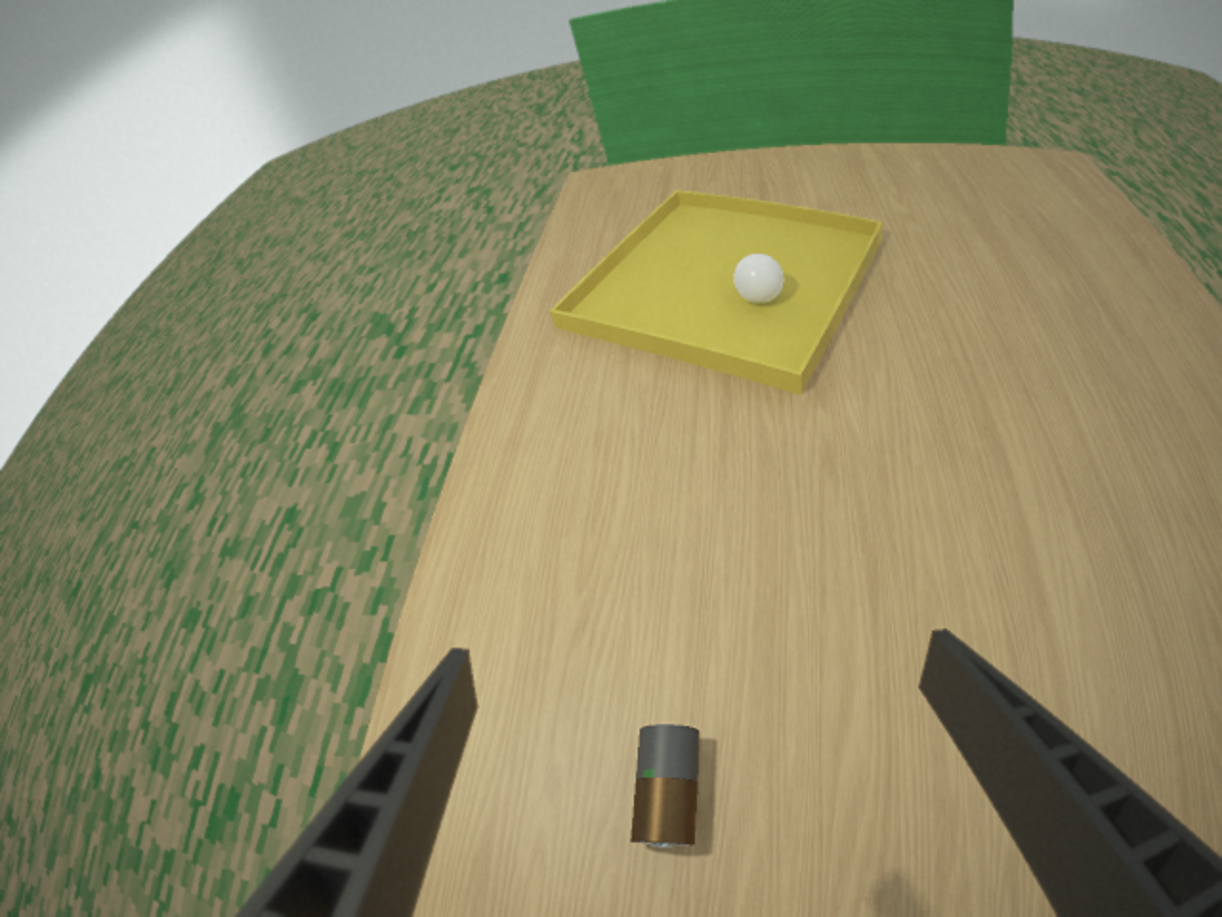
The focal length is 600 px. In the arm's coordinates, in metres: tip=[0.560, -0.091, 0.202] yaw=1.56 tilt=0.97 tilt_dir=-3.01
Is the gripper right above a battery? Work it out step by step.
Battery: pixel (667, 786)
Where the gripper would land if it went straight down: (741, 797)
Offset right in the image ≈ -0.028 m
Offset up in the image ≈ 0.004 m
Image right, in the arm's axes = (cos(yaw), sin(yaw)) = (cos(1.56), sin(1.56)) = (0.011, 1.000)
Image up, in the arm's axes = (-sin(yaw), cos(yaw)) = (-1.000, 0.011)
Move = offset right * image right + offset up * image up = -0.028 * (0.011, 1.000) + 0.004 * (-1.000, 0.011) = (-0.004, -0.028) m
Target = tip + move = (0.560, -0.091) + (-0.004, -0.028) = (0.556, -0.119) m
Length of the move = sqrt((-0.004)^2 + (-0.028)^2) = 0.028 m
Lined up (within 0.02 m)? 0.028 >= 0.02, so no
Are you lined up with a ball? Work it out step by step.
Ball: pixel (758, 277)
Where the gripper would land if it went straight down: (741, 797)
Offset right in the image ≈ 0.052 m
Offset up in the image ≈ 0.313 m
Image right, in the arm's axes = (cos(yaw), sin(yaw)) = (cos(1.56), sin(1.56)) = (0.011, 1.000)
Image up, in the arm's axes = (-sin(yaw), cos(yaw)) = (-1.000, 0.011)
Move = offset right * image right + offset up * image up = 0.052 * (0.011, 1.000) + 0.313 * (-1.000, 0.011) = (-0.312, 0.055) m
Target = tip + move = (0.560, -0.091) + (-0.312, 0.055) = (0.248, -0.036) m
Length of the move = sqrt((-0.312)^2 + 0.055^2) = 0.317 m
Lined up (within 0.02 m)? 0.317 >= 0.02, so no
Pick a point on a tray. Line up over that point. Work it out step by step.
Tray: pixel (701, 297)
Where the gripper would land if it went straight down: (741, 797)
Offset right in the image ≈ 0.010 m (measured parallel to the ground, though from here the point appears left of the landing spot)
Offset up in the image ≈ 0.339 m
Image right, in the arm's axes = (cos(yaw), sin(yaw)) = (cos(1.56), sin(1.56)) = (0.011, 1.000)
Image up, in the arm's axes = (-sin(yaw), cos(yaw)) = (-1.000, 0.011)
Move = offset right * image right + offset up * image up = 0.010 * (0.011, 1.000) + 0.339 * (-1.000, 0.011) = (-0.339, 0.014) m
Target = tip + move = (0.560, -0.091) + (-0.339, 0.014) = (0.221, -0.077) m
Length of the move = sqrt((-0.339)^2 + 0.014^2) = 0.339 m
Lined up before moving (within 0.02 m)? 0.339 >= 0.02, so no
